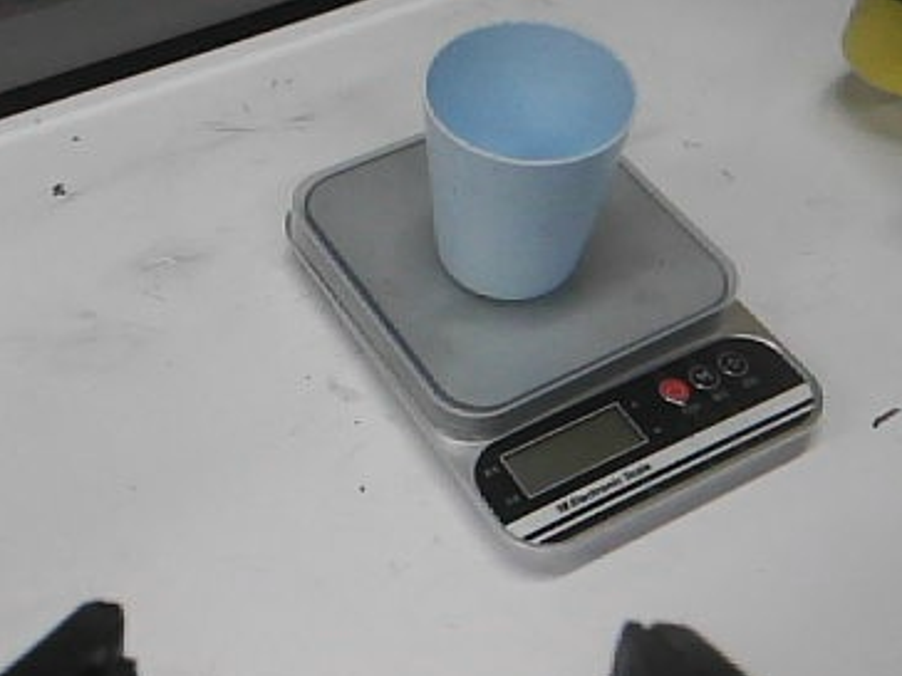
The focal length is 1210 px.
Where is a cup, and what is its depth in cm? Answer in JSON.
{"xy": [529, 100], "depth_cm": 46.2}
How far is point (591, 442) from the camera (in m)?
0.46
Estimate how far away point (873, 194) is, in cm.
57.4
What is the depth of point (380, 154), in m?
0.53
